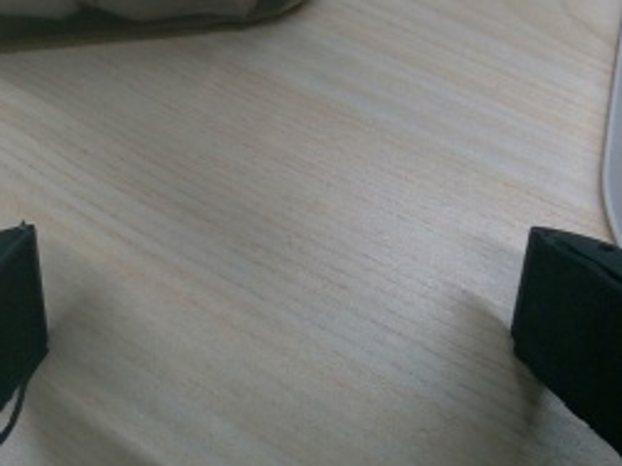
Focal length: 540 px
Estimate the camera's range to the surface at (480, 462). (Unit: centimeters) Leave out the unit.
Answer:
9.7
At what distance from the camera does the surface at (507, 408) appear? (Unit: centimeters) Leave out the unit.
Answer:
10.1
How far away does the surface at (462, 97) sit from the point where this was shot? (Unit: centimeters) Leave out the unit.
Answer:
13.1
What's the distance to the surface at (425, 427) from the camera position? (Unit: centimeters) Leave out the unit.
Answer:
9.8
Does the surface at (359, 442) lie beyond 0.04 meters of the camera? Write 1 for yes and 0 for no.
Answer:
1
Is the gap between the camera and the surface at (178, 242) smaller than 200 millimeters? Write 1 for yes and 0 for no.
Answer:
1
